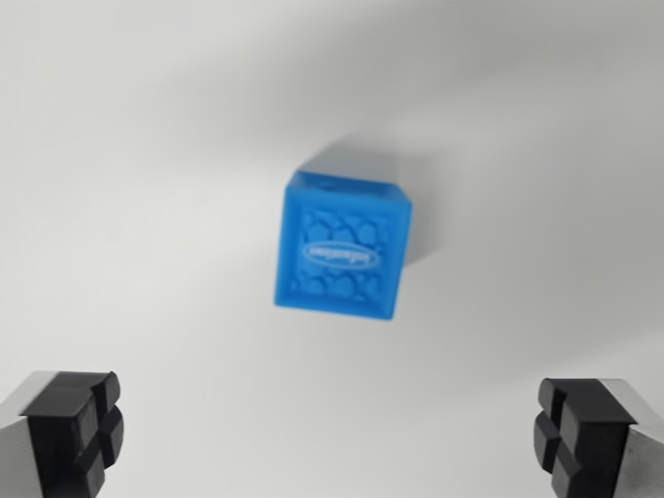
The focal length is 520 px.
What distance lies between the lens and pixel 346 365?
11.60 inches

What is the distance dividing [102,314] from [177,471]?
106 mm

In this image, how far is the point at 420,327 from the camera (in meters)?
0.288

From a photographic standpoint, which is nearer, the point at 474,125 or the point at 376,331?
the point at 474,125

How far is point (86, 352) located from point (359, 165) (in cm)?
18.3

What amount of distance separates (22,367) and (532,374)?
0.286 metres

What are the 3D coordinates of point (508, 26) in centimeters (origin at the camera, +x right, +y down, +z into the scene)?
(7.8, -10.4, 24.6)

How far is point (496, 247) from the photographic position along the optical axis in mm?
275

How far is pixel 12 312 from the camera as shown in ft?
0.943

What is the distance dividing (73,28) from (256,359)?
0.188 m

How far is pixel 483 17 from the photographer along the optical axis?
0.805ft

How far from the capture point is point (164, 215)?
0.272m

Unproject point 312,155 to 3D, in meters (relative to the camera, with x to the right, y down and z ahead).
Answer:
(-0.014, -0.048, 0.263)

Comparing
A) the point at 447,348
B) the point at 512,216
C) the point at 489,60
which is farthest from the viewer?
the point at 447,348

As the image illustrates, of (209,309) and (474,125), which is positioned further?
(209,309)

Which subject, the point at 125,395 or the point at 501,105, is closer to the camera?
the point at 501,105

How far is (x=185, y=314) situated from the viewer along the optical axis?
0.942 feet

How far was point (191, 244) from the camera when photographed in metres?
0.276

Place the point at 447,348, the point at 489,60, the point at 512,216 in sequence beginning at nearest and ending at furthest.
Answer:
the point at 489,60 → the point at 512,216 → the point at 447,348

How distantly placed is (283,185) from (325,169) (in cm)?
2.3

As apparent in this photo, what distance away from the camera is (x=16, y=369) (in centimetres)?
29.7

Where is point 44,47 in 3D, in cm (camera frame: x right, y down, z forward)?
(-14.0, -9.6, 25.0)

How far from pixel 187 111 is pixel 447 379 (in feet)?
0.652
